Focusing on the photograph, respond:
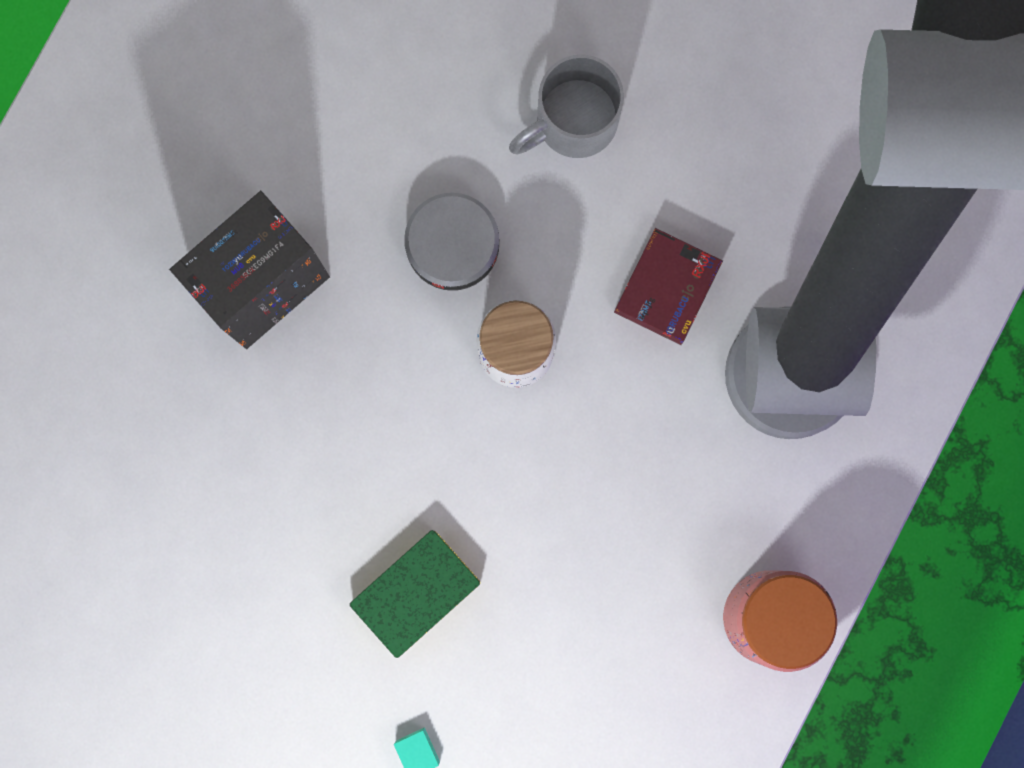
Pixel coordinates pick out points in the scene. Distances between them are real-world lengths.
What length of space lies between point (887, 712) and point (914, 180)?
1508 mm

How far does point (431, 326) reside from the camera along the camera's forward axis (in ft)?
5.784

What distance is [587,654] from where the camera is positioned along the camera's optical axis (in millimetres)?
1736

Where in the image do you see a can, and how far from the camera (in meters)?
(452, 241), 1.735 meters

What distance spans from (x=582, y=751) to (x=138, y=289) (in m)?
0.578

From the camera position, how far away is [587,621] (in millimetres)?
1739

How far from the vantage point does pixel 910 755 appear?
2.480m

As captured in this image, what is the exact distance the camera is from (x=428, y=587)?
67.01 inches

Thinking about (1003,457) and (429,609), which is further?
(1003,457)

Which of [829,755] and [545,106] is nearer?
[545,106]

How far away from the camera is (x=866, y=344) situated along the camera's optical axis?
148.4 centimetres

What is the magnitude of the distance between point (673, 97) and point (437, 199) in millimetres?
240

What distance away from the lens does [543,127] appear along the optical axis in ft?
5.601

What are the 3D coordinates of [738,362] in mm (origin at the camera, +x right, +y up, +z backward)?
(201, 19, -1725)

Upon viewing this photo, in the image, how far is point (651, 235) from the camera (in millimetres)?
1745

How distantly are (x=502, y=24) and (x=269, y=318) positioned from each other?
1.146 ft

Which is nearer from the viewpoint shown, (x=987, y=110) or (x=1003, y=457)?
(x=987, y=110)

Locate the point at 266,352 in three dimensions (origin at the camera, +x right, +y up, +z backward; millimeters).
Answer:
(-222, 29, -1761)
